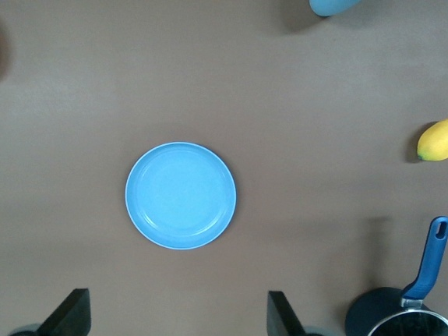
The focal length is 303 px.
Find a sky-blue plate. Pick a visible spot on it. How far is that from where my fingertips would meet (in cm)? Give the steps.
Where the fingertips would meet: at (181, 298), depth ≈ 16.4 cm
Sky-blue plate: at (181, 196), depth ≈ 56.0 cm
Forward = object depth − fingertip depth = 56.0 − 16.4 = 39.6 cm
Right of the fingertips ≈ -2.5 cm
Down from the fingertips ≈ -4.5 cm
Straight-line distance = √(forward² + right² + down²) = √(39.6² + (-2.5)² + (-4.5)²) = 39.9 cm
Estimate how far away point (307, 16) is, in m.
0.50
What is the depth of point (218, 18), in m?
0.50
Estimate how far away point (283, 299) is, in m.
0.13
